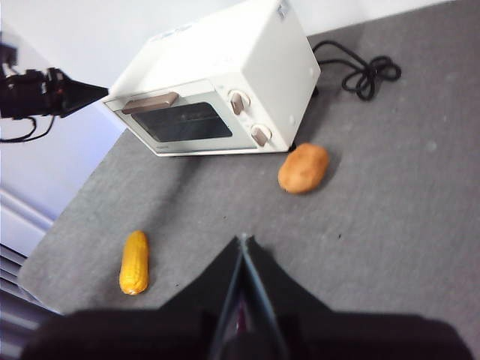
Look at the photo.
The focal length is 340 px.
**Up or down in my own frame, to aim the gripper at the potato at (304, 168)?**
Down.

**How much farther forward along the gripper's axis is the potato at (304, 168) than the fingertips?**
36.2 cm.

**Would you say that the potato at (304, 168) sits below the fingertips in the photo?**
No.

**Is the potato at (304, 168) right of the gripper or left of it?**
Right.

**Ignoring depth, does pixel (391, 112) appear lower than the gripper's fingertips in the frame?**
No.

